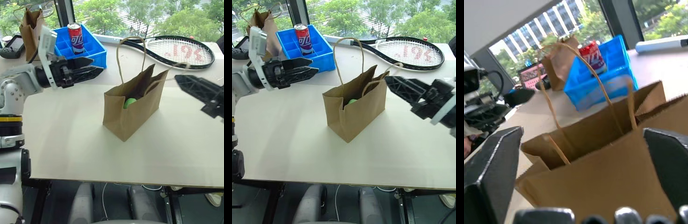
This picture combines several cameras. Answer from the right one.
Which is the more faraway one, pixel <661, 142> or pixel <614, 49>?
pixel <614, 49>
So which is further, pixel <479, 159> or pixel <497, 118>?
pixel <497, 118>
Depth of pixel <509, 199> from the viewer?
2.9 inches
If I'm looking through this camera, how far away is pixel <685, 202>?
2.9 inches
Tell me how far into the scene pixel <498, 207> sits, measured from the camera.
2.5 inches
Checking: how far is pixel <685, 202> from pixel <614, 49>?
23.9 inches
